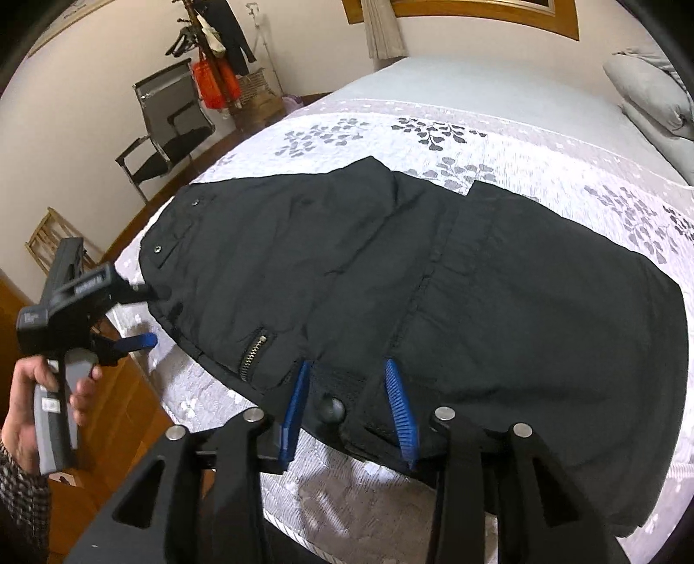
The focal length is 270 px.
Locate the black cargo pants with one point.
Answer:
[433, 278]

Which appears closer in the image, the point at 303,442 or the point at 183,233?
the point at 303,442

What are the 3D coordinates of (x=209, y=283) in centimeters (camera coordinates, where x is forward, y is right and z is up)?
(23.1, -13.2, 1.2)

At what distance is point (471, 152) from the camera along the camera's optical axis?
0.34 meters

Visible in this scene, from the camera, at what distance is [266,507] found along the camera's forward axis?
0.14 meters

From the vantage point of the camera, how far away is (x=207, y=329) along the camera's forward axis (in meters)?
0.20

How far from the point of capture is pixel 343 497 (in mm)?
141

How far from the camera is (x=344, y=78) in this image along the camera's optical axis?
1758 millimetres

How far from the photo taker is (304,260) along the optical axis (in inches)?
8.56

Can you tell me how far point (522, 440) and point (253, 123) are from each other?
243.0cm

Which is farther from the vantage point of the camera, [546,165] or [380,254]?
[546,165]

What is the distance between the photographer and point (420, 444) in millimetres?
65

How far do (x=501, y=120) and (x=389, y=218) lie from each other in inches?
19.43

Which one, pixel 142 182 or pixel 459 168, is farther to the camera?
pixel 142 182

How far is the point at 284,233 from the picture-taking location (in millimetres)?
243

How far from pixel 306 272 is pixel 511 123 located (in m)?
0.58

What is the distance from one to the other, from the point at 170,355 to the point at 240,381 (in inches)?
4.60

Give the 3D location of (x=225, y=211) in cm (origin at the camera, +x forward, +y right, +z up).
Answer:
(29.0, -14.7, 10.3)
